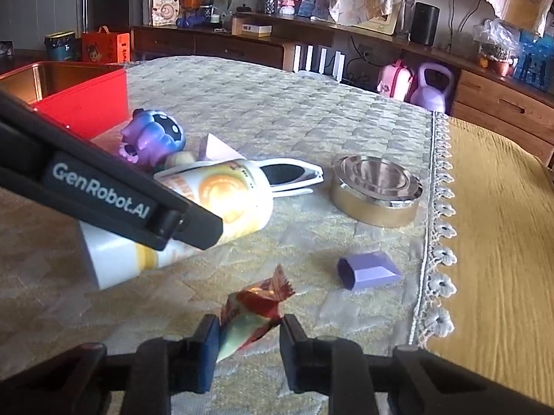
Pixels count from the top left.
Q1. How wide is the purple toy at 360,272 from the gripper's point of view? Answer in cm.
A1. 2.1 centimetres.

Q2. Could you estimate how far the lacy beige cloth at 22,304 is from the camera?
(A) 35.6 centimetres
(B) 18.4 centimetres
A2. (B)

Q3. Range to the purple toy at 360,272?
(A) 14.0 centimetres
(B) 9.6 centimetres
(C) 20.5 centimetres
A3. (C)

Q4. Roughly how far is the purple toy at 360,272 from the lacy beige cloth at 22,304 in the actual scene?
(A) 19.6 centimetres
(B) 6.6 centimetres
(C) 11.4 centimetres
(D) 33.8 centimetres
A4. (A)

